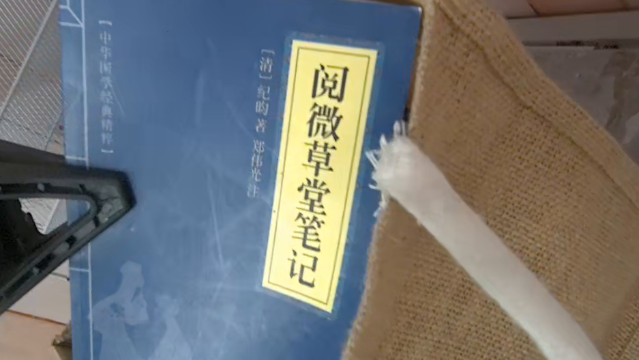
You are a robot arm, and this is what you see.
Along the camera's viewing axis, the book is 0.147 m out.
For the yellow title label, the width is 0.026 m.
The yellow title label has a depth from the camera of 0.140 m.
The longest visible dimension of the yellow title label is 0.081 m.
